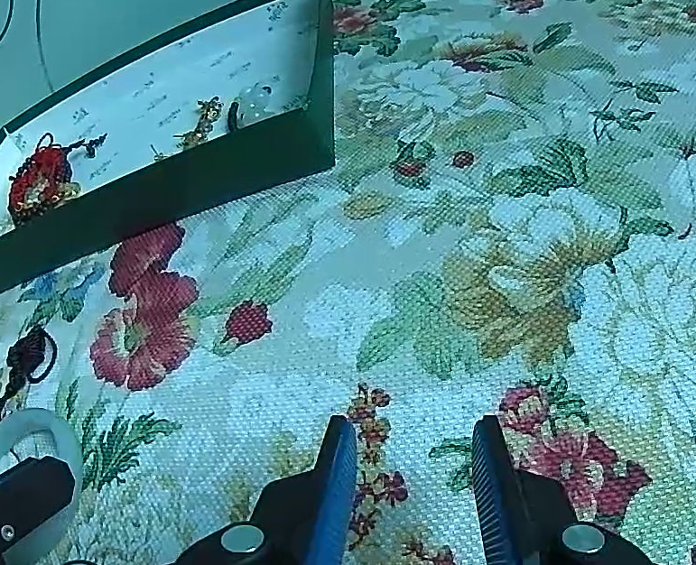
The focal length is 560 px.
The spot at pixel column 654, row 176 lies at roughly 192 mm from the camera.
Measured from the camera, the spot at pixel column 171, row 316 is 231 mm away.
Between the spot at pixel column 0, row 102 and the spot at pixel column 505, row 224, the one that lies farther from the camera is the spot at pixel column 0, row 102.
